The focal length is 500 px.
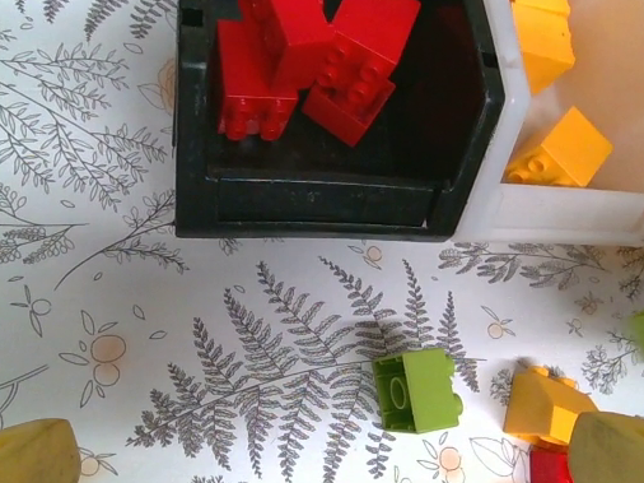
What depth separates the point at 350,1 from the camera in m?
0.208

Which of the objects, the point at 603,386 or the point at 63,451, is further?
the point at 603,386

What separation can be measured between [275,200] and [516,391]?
0.487 ft

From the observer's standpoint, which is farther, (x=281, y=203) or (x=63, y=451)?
(x=281, y=203)

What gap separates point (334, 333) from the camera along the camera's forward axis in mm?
223

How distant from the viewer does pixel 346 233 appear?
0.685ft

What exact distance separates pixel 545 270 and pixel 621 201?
51mm

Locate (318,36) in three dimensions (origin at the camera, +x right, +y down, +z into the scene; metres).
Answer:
(-0.001, -0.077, 0.188)

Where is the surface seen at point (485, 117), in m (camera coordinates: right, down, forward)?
(0.062, -0.047, 0.191)

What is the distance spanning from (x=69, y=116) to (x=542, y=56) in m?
0.242

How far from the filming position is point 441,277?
9.81 inches

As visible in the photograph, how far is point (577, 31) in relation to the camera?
298 mm

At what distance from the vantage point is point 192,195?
179 mm

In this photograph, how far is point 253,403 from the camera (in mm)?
203

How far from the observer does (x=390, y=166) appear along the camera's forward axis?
25.5 cm

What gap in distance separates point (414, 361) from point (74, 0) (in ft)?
0.747

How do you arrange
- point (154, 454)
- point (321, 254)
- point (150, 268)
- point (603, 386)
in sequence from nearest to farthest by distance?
point (154, 454)
point (150, 268)
point (321, 254)
point (603, 386)

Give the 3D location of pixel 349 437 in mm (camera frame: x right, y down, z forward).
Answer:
(12, 84, 211)

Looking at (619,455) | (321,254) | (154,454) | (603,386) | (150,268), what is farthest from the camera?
(603,386)

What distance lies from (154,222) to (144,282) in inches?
1.06

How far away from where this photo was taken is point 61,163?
21.0cm

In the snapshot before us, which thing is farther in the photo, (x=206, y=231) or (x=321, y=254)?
(x=321, y=254)

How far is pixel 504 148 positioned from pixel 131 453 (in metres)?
0.189
